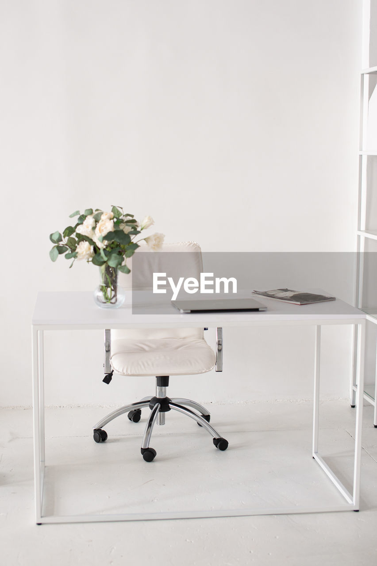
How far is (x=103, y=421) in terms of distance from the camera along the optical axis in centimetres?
300

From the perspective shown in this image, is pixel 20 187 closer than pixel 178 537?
No

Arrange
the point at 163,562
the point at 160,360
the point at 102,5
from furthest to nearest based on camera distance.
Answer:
the point at 102,5 > the point at 160,360 > the point at 163,562

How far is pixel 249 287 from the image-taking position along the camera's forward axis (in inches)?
138

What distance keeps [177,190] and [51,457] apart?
1625 millimetres

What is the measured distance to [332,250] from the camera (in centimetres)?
353

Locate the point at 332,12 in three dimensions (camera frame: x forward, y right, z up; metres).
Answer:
(3.31, 0.83, 1.57)

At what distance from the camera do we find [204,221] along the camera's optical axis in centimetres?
341

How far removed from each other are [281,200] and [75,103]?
4.36ft

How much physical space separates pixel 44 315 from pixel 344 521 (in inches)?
57.2

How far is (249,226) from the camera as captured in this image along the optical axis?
344 cm

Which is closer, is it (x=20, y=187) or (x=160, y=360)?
(x=160, y=360)

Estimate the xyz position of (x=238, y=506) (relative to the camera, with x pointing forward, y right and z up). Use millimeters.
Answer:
(2387, 210, -934)

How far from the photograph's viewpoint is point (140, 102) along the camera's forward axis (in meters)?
3.27

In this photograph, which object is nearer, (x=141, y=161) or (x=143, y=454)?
(x=143, y=454)

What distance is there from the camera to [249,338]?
353cm

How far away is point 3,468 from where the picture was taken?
270 cm

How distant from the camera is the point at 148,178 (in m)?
3.34

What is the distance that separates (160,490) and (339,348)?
1.63 metres

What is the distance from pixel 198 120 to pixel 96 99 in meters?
0.59

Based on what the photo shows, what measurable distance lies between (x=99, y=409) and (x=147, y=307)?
4.07ft

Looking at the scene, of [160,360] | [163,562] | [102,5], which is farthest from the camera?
[102,5]

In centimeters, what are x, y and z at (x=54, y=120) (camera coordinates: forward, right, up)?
(325, -76, 92)
